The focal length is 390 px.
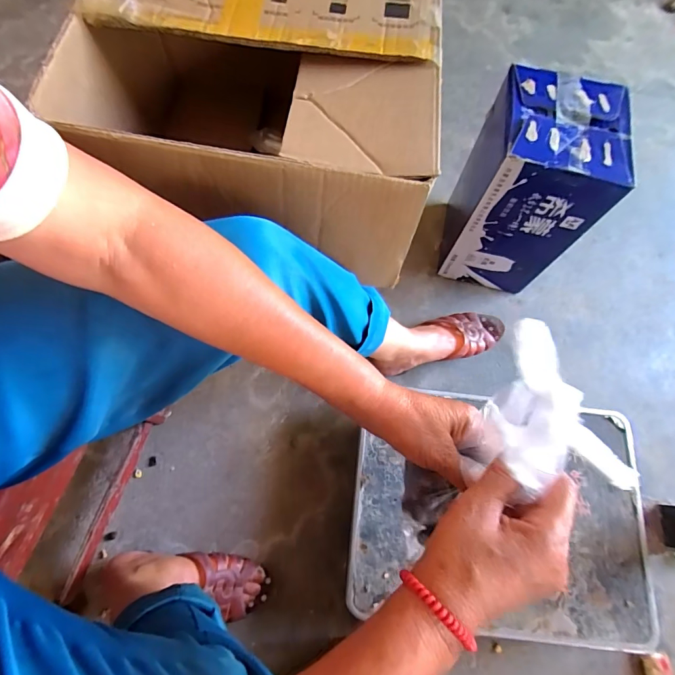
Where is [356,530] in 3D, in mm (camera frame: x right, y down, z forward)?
(27, 267, 541)

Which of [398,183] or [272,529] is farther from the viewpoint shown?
[272,529]

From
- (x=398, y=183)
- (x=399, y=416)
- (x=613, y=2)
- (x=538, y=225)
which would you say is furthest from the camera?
(x=613, y=2)

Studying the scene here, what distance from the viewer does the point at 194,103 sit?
67.5 centimetres

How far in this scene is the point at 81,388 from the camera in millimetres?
310

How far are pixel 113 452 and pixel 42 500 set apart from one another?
234 millimetres

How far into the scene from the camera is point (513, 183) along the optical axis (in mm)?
533

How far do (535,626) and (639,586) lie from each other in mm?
156

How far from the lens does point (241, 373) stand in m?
0.693

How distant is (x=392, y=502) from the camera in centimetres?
55.4

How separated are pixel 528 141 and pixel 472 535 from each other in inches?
19.85

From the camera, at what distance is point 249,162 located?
0.367m

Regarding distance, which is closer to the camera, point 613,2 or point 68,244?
point 68,244

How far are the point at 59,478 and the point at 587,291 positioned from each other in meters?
0.923

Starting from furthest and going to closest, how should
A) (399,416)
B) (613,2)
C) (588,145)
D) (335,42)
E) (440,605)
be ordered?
(613,2) > (588,145) > (335,42) > (399,416) > (440,605)

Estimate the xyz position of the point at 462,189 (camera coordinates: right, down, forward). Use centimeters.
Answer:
(25.9, -30.5, 80.6)

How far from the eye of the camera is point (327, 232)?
422 mm

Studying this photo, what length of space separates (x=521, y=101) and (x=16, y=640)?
761mm

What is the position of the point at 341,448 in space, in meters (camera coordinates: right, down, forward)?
(0.006, 0.189, 0.665)

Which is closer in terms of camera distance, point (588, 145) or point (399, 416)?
point (399, 416)

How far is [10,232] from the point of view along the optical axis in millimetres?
195

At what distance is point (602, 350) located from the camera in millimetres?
758

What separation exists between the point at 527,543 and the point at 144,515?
602mm
